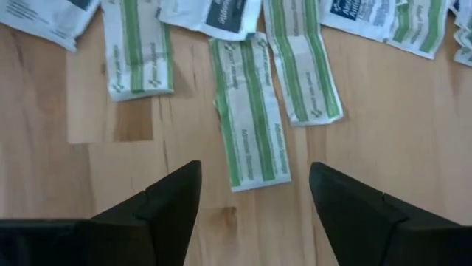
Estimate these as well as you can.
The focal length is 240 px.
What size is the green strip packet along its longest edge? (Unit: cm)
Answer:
8.4
